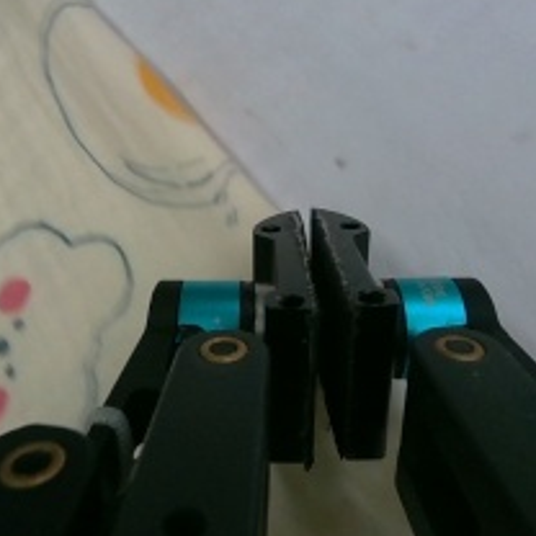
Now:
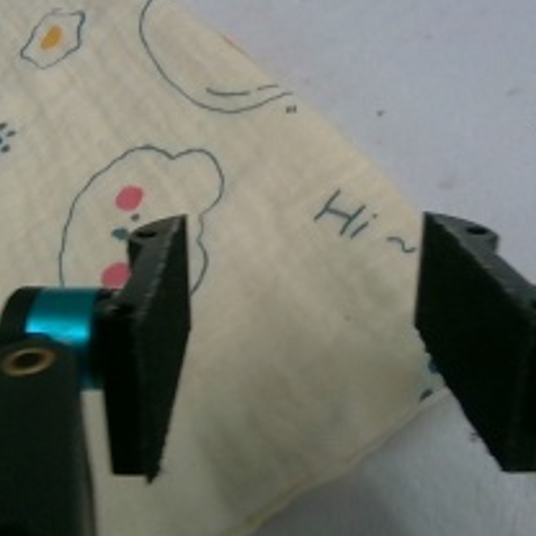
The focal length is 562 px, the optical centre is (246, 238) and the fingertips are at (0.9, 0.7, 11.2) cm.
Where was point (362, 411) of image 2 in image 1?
out of view
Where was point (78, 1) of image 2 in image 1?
out of view
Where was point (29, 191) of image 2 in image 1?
out of view
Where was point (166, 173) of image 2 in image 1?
[61, 266]
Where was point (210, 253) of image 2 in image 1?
[103, 383]
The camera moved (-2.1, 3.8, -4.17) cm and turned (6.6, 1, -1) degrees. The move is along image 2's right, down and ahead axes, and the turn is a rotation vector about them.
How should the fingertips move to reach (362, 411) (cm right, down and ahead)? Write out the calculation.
In image 1: out of view, so can't triangulate
Estimated depth ≈ 12.1 cm
Right of the camera = (x - centre x) · depth / focal length = (362 - 246) · 12.1 / 562 = 2.5 cm
Down from the camera = (y - centre y) · depth / focal length = (411 - 238) · 12.1 / 562 = 3.7 cm
Offset = (right, down, depth) - fingertips = (2.5, 3.7, 12.1) - (0.9, 0.7, 11.2) = (1.6, 3.0, 0.9) cm
Between the fingers? no
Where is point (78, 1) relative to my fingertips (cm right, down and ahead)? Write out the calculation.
In image 1: out of view, so can't triangulate
Estimated depth ≈ 22.7 cm
Right of the camera = (x - centre x) · depth / focal length = (78 - 246) · 22.7 / 562 = -6.8 cm
Down from the camera = (y - centre y) · depth / focal length = (1 - 238) · 22.7 / 562 = -9.6 cm
Offset = (right, down, depth) - fingertips = (-6.8, -9.6, 22.7) - (0.9, 0.7, 11.2) = (-7.7, -10.3, 11.5) cm
Between the fingers? no
